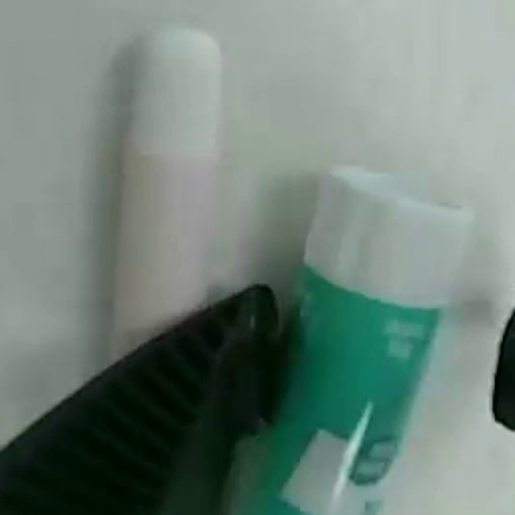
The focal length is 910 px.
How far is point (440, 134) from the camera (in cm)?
14.7
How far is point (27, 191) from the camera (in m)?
0.14
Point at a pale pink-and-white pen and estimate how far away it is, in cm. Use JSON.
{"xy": [169, 173], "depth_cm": 13.3}
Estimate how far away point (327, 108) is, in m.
0.14
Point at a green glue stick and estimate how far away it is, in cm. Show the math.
Location: (351, 416)
Edge pixels: (276, 410), (402, 448)
Span in pixels = √((402 − 276)² + (448 − 410)²) = 132 px
Real span ≈ 2.0 cm
Depth = focal length × real span / span in pixels = 910 × 2.0 / 132 = 13.8 cm
